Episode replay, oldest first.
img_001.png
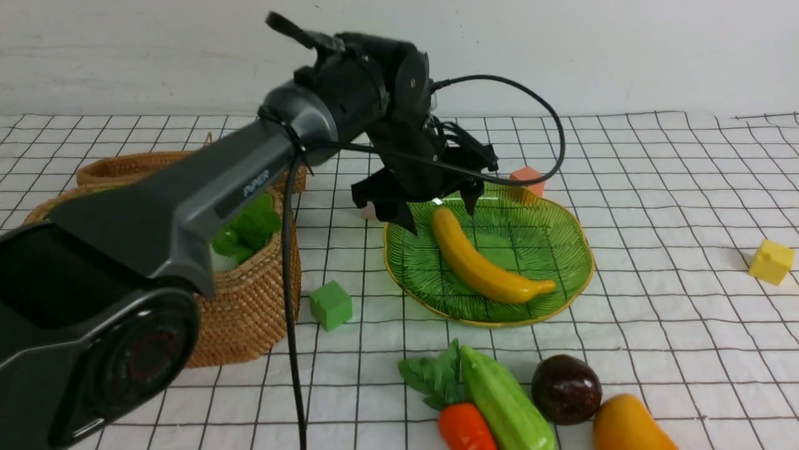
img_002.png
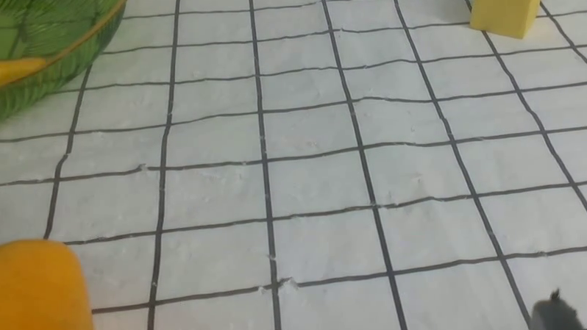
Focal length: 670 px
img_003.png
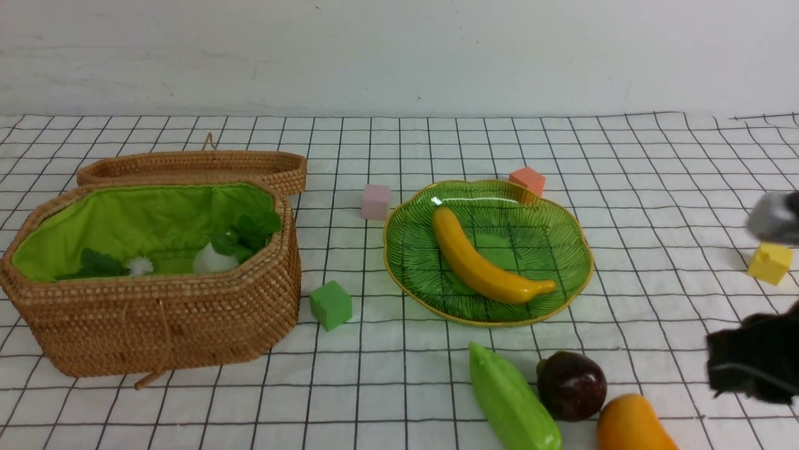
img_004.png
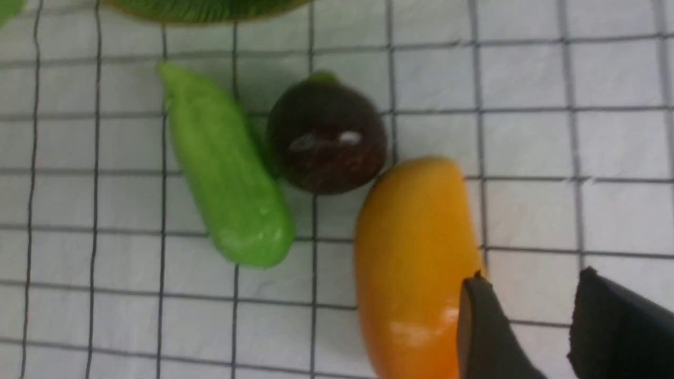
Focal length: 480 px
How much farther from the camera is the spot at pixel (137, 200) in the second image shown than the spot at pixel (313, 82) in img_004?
3.0 inches.
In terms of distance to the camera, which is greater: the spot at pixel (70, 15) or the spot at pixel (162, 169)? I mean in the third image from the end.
The spot at pixel (70, 15).
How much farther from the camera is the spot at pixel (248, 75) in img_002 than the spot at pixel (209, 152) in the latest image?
6.1 inches.
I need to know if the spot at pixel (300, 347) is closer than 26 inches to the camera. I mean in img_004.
Yes.
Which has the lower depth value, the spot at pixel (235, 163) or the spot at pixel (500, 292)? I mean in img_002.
The spot at pixel (500, 292).
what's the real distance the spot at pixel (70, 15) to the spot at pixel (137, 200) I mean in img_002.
7.4 inches.
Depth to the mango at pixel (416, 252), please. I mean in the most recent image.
8.7 inches.
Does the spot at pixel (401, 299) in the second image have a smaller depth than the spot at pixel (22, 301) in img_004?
Yes.
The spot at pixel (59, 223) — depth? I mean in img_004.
12.7 inches.
